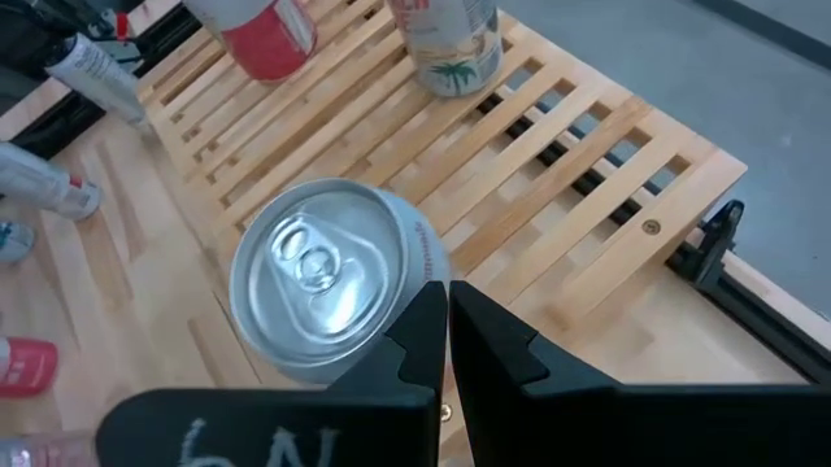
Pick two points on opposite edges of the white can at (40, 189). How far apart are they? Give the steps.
Actual size: about 5.5 cm
Edge pixels: (34, 204), (53, 165)
Size in pixels = sqrt((53 - 34)^2 + (204 - 165)^2) = 43 px
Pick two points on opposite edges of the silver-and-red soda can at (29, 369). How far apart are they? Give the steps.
Actual size: about 6.4 cm
Edge pixels: (29, 339), (29, 396)
Size in pixels = 396 - 339 = 57 px
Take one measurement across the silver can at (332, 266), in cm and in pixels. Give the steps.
Actual size: about 5.9 cm
Edge pixels: (246, 339), (407, 204)
Size in pixels = sqrt((407 - 246)^2 + (339 - 204)^2) = 210 px
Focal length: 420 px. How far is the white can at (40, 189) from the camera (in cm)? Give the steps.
Distance = focal length * actual size / size in pixels = 420 * 5.5 / 43 = 53.7 cm
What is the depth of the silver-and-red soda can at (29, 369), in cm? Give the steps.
Distance = focal length * actual size / size in pixels = 420 * 6.4 / 57 = 47.2 cm
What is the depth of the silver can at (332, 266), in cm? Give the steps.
Distance = focal length * actual size / size in pixels = 420 * 5.9 / 210 = 11.8 cm
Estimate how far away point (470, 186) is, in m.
0.248
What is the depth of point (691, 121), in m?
1.243
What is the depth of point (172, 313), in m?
0.482
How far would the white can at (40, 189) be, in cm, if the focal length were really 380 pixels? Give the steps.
Distance = focal length * actual size / size in pixels = 380 * 5.5 / 43 = 48.6 cm
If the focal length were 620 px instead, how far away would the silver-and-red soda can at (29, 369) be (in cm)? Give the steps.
Distance = focal length * actual size / size in pixels = 620 * 6.4 / 57 = 69.6 cm
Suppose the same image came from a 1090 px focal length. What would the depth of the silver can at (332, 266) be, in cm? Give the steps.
Distance = focal length * actual size / size in pixels = 1090 * 5.9 / 210 = 30.6 cm
